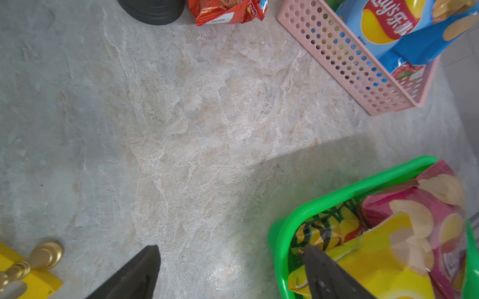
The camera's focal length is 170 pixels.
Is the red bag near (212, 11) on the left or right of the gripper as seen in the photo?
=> Left.
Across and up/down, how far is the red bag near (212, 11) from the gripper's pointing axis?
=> 3.1 cm left and 15.1 cm up.
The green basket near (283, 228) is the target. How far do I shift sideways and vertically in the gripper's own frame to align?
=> 6.0 cm right and 7.7 cm down.
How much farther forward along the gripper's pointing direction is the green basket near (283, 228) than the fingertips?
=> About 8.0 cm.
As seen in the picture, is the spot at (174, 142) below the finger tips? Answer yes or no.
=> No.
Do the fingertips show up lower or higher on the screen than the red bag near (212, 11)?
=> Lower.
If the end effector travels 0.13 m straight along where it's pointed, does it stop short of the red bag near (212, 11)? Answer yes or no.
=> Yes.
